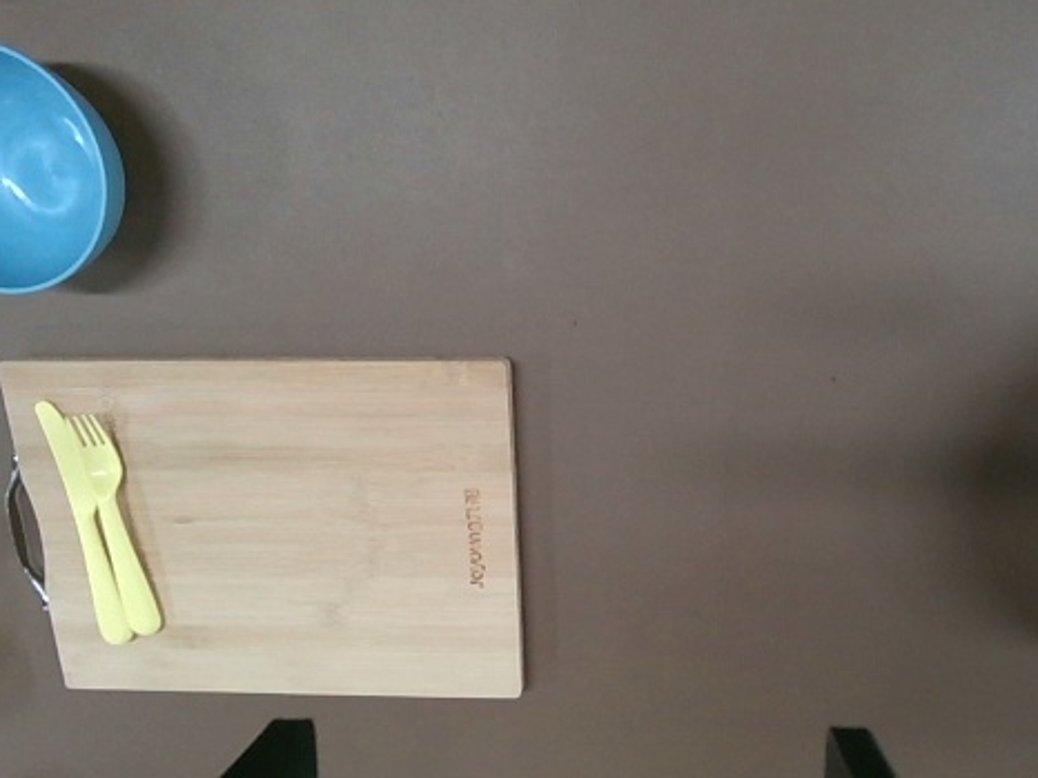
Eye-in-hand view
1. Is the wooden cutting board at (319, 507) more than 22 centimeters in width? (yes/no)
yes
2. How far does the camera sit from the wooden cutting board at (319, 507), in cm?
In camera coordinates, the wooden cutting board at (319, 507) has a depth of 57.0 centimeters.
